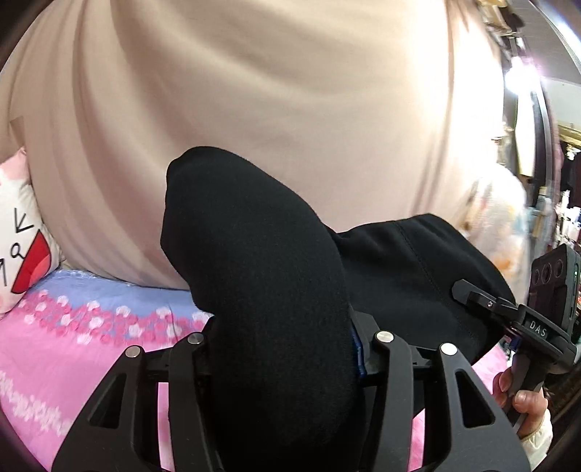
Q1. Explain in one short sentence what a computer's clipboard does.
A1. It temporarily holds copied or cut data so that it can be pasted elsewhere.

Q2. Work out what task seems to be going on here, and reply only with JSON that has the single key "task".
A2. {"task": "handling a piece of black fabric over a bed"}

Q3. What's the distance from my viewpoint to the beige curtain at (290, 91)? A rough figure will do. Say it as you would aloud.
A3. Three hundred eight millimetres

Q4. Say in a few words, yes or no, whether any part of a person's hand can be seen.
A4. Yes, at the right edge.

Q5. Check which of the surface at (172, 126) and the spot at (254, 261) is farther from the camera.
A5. The surface at (172, 126)

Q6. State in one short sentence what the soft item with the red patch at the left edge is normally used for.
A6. It looks like a pillow, which is normally used to rest the head on.

